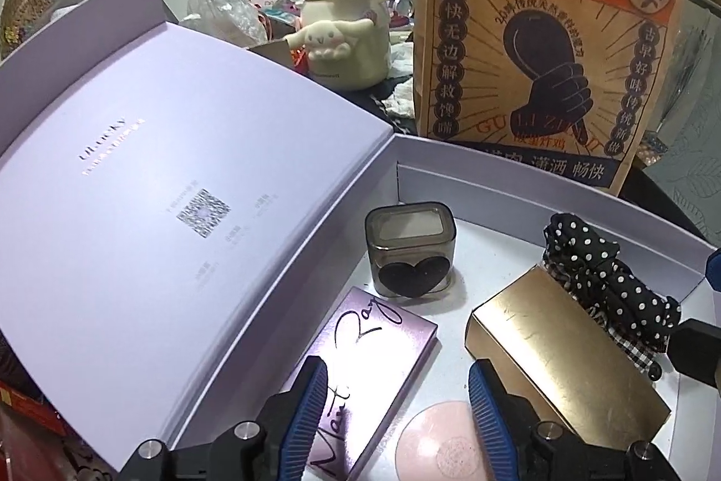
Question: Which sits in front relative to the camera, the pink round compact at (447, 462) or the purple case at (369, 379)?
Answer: the pink round compact

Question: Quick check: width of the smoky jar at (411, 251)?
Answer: 0.042 m

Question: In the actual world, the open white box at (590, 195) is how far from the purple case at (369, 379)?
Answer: 0.151 m

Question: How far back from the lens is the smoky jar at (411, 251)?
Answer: 0.160 m

